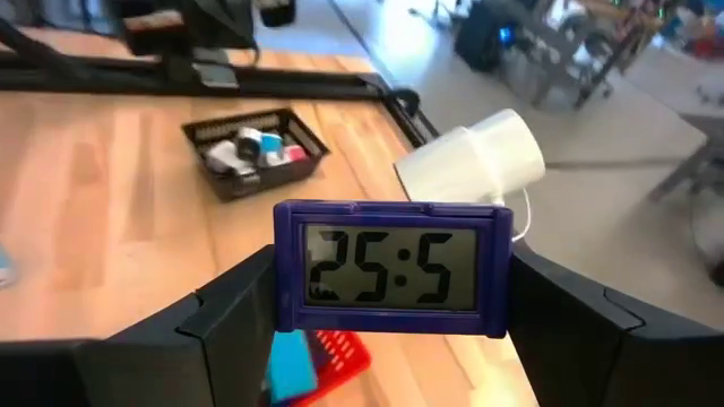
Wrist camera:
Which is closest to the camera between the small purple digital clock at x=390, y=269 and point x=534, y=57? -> That's the small purple digital clock at x=390, y=269.
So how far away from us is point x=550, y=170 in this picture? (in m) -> 2.383 m from the camera.
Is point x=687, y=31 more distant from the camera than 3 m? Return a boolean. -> True
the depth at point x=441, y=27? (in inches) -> That's 148.2 in.
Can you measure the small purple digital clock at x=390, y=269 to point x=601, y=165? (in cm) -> Roughly 308.0 cm in a straight line.
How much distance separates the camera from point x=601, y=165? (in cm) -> It's about 262.5 cm away.
